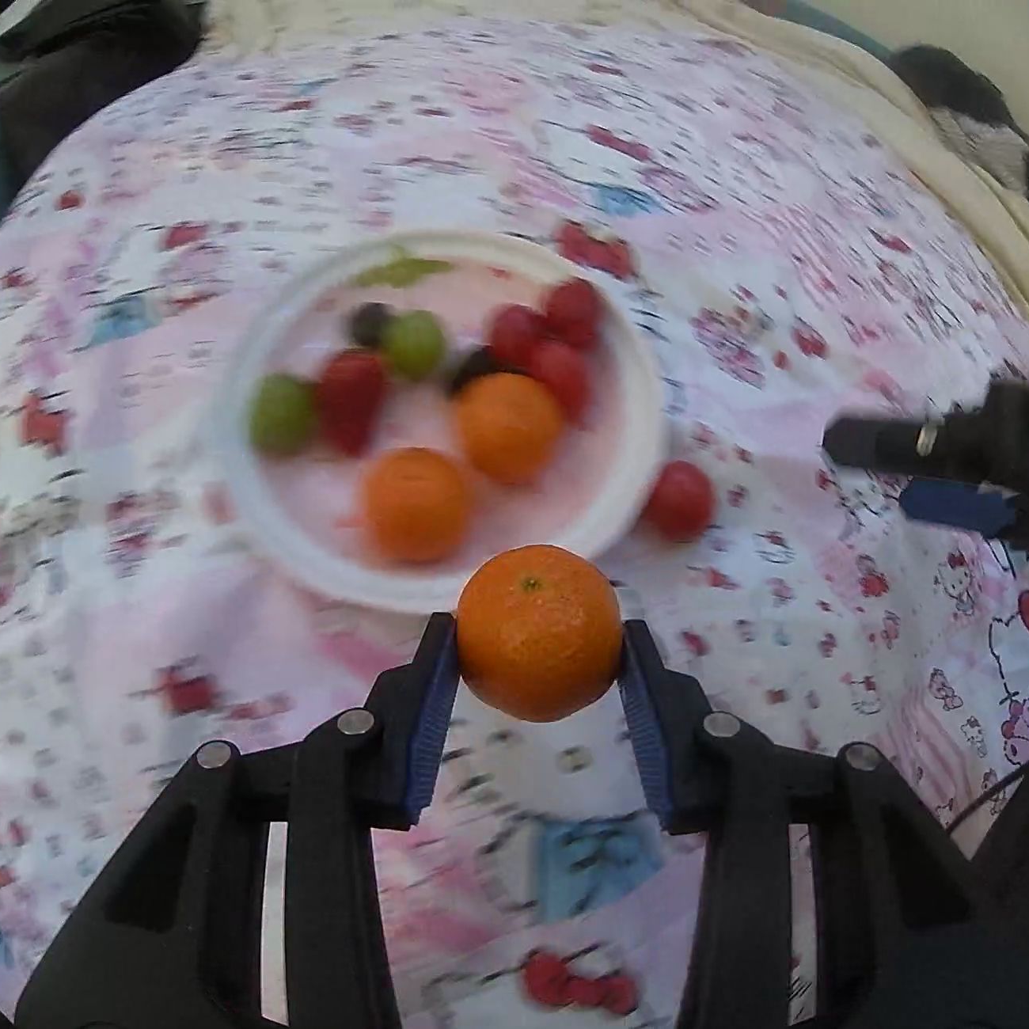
Which way, closer to the camera or farther from it, must the white plate at (416, 591) be carried to arrive at the orange at (540, 616)?
Answer: Closer
Robot gripper fingers open to 77 millimeters: is the orange at (540, 616) too wide to fit between them? Reply YES or NO.
Answer: NO
